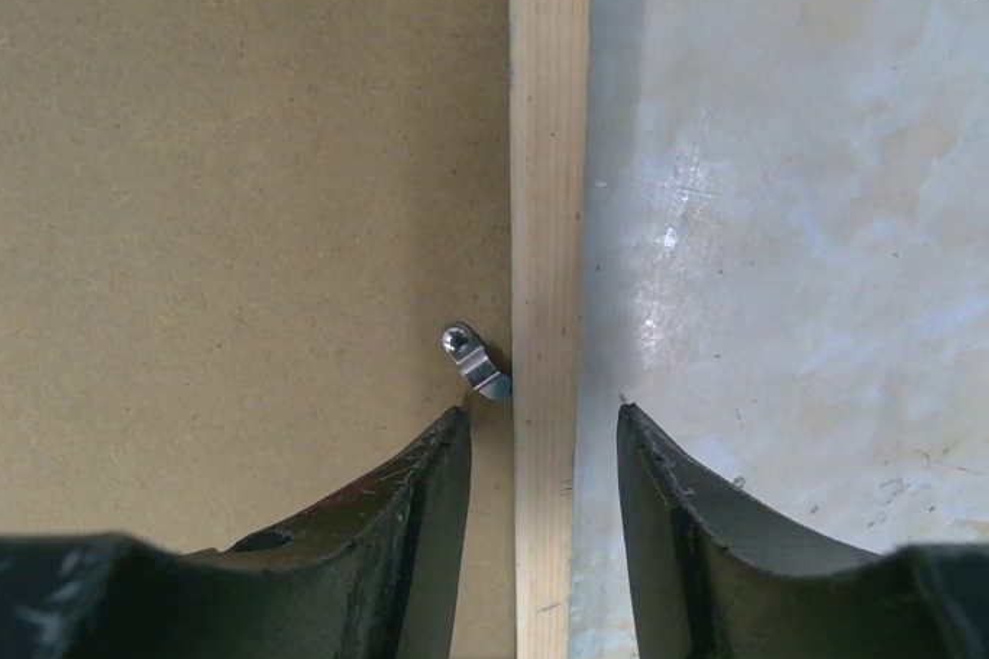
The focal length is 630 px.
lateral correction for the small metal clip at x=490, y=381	Left.
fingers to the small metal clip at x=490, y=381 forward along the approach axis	0.9 centimetres.
